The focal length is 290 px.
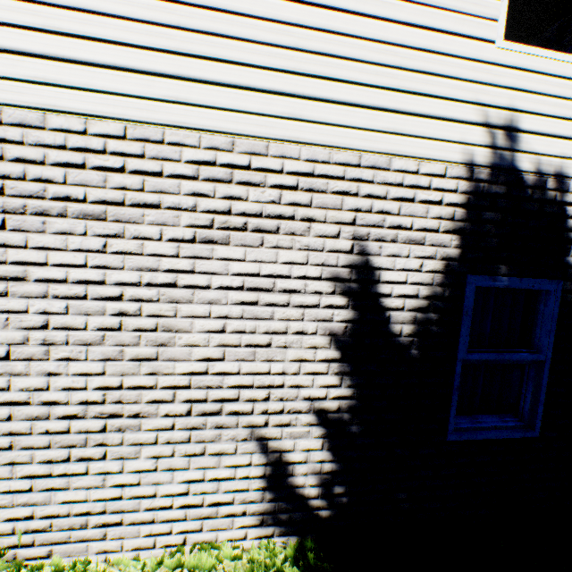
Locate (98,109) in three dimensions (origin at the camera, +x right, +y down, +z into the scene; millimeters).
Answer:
(-1314, -1239, 2008)

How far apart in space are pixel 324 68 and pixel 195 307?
2.12 meters

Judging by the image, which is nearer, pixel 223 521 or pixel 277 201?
pixel 277 201

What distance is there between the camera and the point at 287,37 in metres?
2.15

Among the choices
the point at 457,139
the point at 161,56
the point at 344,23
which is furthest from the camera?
the point at 457,139

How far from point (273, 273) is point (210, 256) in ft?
1.67

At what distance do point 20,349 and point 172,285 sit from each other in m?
1.18

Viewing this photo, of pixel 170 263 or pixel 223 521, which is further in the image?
pixel 223 521

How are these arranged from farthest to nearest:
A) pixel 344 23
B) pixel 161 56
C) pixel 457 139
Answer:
1. pixel 457 139
2. pixel 344 23
3. pixel 161 56

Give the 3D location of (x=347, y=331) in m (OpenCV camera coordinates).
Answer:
(0.53, 0.39, 2.47)

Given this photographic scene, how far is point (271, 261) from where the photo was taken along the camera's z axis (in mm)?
2307

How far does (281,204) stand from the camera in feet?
7.45

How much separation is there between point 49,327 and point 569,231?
455 centimetres

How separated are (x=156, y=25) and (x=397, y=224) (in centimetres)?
231

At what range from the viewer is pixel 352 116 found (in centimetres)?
229

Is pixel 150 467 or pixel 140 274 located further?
pixel 150 467

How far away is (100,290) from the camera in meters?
2.13

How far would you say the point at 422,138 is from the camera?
2.39 m

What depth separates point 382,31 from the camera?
2.25 m

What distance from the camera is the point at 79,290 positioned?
83.1 inches

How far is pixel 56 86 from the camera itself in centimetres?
195

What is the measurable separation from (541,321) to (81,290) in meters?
4.16

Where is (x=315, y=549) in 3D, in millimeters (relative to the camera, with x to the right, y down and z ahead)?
(255, 2313, 2514)
